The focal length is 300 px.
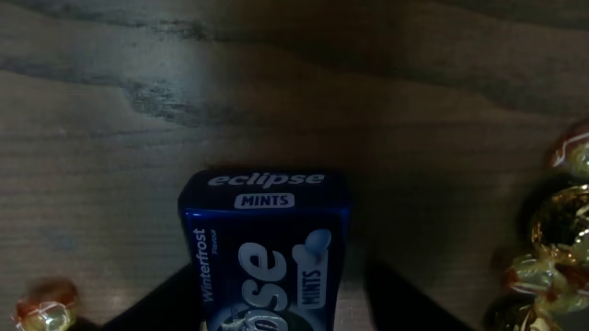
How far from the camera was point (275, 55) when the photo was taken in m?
0.07

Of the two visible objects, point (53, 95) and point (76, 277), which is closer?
point (53, 95)

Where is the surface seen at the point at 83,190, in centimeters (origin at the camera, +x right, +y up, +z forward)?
(-6.1, -0.7, 8.7)

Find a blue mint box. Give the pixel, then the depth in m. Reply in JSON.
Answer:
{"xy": [265, 253], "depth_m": 0.069}

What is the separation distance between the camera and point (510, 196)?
0.297ft

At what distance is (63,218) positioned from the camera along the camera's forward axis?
0.09 metres

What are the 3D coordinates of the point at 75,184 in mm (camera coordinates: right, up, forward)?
(-63, -5, 86)

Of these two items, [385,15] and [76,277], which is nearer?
[385,15]

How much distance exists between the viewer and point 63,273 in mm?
99

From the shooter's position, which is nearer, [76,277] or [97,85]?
[97,85]

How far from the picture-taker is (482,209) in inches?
3.63

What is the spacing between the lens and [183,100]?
0.08 metres

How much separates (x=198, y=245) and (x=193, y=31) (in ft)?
0.17

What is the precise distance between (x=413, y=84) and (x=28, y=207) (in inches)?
4.54

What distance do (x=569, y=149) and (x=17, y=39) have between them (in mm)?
143

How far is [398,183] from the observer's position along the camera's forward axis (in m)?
0.09

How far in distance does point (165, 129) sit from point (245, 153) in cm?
2.2

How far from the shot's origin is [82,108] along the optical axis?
0.257ft
